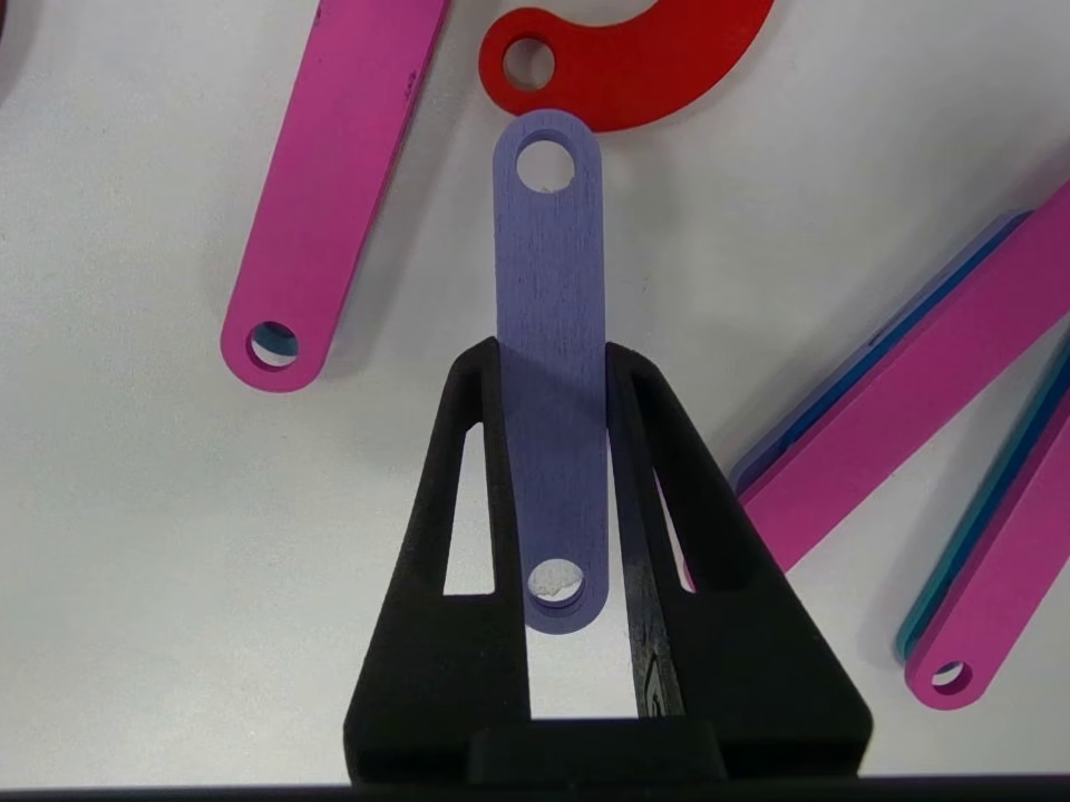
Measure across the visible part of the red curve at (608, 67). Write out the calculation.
Physical span: about 4.7 cm
Opposite edges: (480, 75), (738, 60)
Apparent span = sqrt((738 - 480)^2 + (75 - 60)^2) = 258 px
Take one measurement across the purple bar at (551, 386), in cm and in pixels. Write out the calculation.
Physical span: about 9.0 cm
Opposite edges: (546, 110), (557, 634)
Apparent span = sqrt((557 - 546)^2 + (634 - 110)^2) = 524 px
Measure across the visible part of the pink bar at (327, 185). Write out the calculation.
Physical span: about 2.0 cm
Opposite edges: (270, 166), (380, 203)
Apparent span = sqrt((380 - 270)^2 + (203 - 166)^2) = 116 px
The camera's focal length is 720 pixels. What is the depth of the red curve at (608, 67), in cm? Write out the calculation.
Distance = focal length * physical span / apparent span = 720 * 4.7 / 258 = 13.1 cm
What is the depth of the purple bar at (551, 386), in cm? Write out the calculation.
Distance = focal length * physical span / apparent span = 720 * 9.0 / 524 = 12.4 cm
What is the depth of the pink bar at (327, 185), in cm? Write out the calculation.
Distance = focal length * physical span / apparent span = 720 * 2.0 / 116 = 12.4 cm
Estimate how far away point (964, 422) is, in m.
0.162
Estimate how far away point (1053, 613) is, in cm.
17.8
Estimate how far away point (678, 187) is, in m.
0.143
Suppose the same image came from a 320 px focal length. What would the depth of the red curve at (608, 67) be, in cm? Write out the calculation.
Distance = focal length * physical span / apparent span = 320 * 4.7 / 258 = 5.8 cm
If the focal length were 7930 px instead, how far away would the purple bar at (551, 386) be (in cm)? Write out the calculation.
Distance = focal length * physical span / apparent span = 7930 * 9.0 / 524 = 136.2 cm
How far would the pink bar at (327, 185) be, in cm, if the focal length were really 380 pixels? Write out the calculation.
Distance = focal length * physical span / apparent span = 380 * 2.0 / 116 = 6.6 cm
